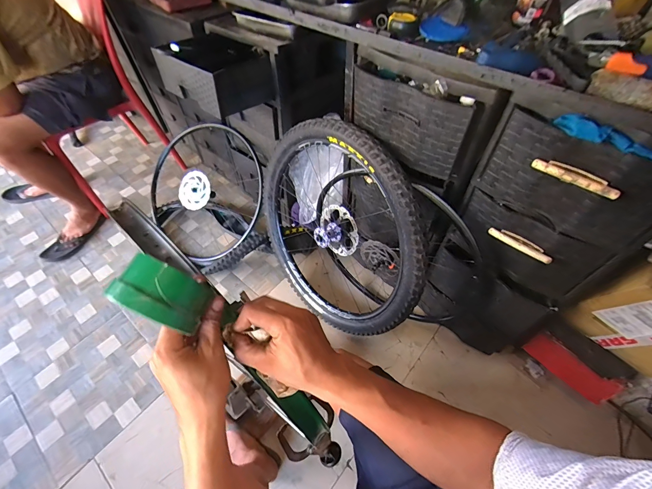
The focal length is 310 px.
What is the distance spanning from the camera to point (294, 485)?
905mm

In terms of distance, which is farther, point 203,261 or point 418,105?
point 203,261

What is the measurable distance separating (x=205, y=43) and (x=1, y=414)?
1427 mm

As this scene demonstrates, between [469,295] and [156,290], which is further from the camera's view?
[469,295]

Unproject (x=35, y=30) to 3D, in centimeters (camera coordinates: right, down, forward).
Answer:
(-99.3, -73.2, 105.7)

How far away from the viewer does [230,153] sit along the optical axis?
1.450m

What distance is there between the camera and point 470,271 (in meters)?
0.847

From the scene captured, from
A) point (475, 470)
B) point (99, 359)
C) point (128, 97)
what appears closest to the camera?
point (475, 470)

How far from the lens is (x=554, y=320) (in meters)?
0.913

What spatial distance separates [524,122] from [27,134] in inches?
60.73

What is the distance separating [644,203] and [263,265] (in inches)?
46.40

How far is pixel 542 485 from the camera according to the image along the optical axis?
11.12 inches

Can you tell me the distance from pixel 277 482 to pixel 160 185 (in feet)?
4.631

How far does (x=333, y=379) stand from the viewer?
34.6 cm

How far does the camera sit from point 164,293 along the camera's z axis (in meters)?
0.282

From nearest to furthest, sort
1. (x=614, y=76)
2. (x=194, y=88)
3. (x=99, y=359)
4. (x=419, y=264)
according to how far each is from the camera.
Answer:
(x=614, y=76)
(x=419, y=264)
(x=194, y=88)
(x=99, y=359)

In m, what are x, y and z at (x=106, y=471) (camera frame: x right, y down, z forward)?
(-0.660, 0.683, 0.931)

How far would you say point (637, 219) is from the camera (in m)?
0.552

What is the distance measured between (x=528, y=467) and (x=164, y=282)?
1.288 ft

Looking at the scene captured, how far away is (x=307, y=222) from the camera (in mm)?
1192

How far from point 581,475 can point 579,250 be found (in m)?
0.547

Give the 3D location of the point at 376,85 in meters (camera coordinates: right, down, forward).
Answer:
(0.113, -0.358, 0.697)

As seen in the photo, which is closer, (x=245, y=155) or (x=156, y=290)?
(x=156, y=290)
